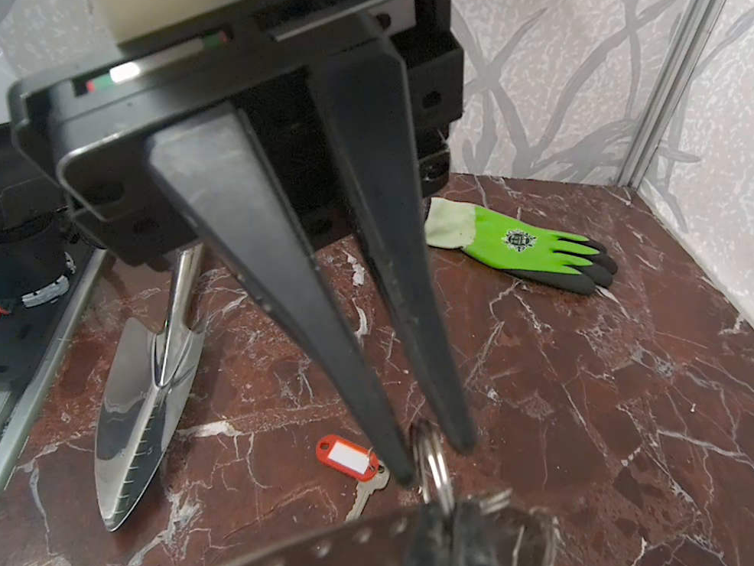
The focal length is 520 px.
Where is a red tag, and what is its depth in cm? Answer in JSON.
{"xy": [348, 457], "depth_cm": 38.4}
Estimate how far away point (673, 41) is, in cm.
78.5
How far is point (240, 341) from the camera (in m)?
0.45
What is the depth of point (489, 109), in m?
0.79
